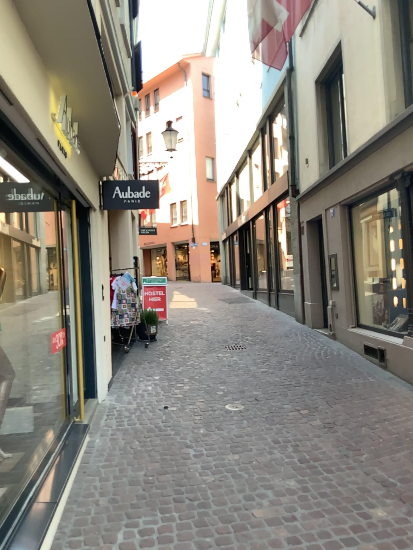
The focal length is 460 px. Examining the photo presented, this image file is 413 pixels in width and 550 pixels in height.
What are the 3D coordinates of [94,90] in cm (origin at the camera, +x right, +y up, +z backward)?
(-82, 133, -331)

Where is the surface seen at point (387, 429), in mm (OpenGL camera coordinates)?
(1702, -1481, -4332)

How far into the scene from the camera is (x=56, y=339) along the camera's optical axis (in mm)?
3789

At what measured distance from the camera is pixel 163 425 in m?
4.49

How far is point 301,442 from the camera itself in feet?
13.4

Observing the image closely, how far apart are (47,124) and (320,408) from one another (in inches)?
153

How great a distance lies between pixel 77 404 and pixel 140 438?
28.1 inches

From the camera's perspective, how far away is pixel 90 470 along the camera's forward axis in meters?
3.56

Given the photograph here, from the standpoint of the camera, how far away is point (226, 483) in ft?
11.0

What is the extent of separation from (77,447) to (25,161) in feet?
7.85

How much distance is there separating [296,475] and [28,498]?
1924 millimetres

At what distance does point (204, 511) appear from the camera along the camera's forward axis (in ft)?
9.83

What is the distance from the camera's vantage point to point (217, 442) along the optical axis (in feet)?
13.4

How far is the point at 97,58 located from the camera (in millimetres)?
2932

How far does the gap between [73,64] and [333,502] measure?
11.0 ft

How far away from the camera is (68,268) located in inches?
176

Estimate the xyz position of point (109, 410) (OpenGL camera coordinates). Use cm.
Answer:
(-105, -147, -491)
